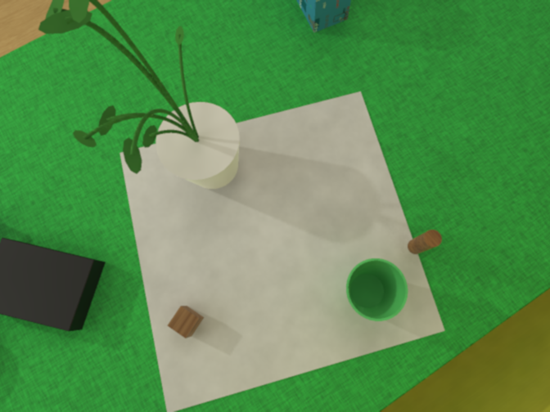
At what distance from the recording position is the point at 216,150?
0.516m

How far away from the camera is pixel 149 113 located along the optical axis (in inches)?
13.96

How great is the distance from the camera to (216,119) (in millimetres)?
526

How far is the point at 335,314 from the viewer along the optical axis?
0.553 meters

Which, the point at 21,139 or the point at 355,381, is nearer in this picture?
the point at 355,381

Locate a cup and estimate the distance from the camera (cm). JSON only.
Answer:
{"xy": [376, 289], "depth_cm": 55.3}

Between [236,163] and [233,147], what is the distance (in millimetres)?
42

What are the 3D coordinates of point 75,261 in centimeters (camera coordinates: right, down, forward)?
(-27.6, 7.8, 56.0)

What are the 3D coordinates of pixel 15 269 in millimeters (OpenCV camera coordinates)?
(-357, 88, 562)

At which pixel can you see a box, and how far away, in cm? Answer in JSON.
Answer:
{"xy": [40, 285], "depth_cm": 55.5}

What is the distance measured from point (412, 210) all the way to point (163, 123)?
1.242ft

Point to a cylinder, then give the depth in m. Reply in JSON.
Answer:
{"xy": [425, 242], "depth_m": 0.492}

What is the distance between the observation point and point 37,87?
2.195 ft

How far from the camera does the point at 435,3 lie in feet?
2.187

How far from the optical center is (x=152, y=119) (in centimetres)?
64.3

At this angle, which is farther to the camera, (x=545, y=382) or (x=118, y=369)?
(x=545, y=382)

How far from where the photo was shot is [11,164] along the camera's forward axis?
63.8 cm

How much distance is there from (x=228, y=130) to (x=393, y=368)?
0.395 m

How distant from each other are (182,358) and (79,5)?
45.5 centimetres
